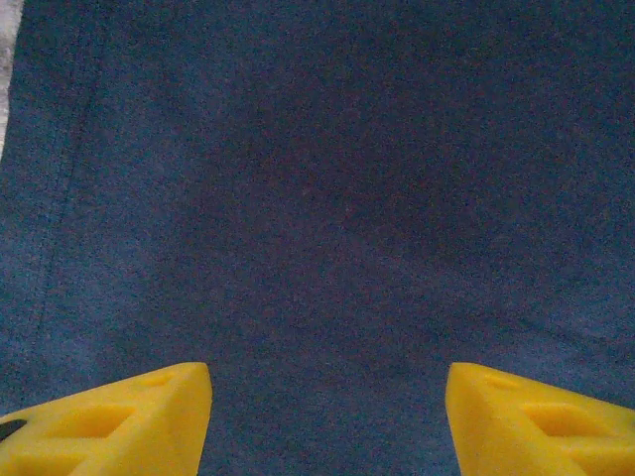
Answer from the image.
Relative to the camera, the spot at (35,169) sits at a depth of 12.3 cm.
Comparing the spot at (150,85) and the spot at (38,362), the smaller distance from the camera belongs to the spot at (150,85).
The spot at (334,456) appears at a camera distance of 14.3 cm.
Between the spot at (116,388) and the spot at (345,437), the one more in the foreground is the spot at (116,388).
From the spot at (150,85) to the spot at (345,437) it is 13.4 cm.
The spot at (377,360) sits 13.2 cm from the camera.
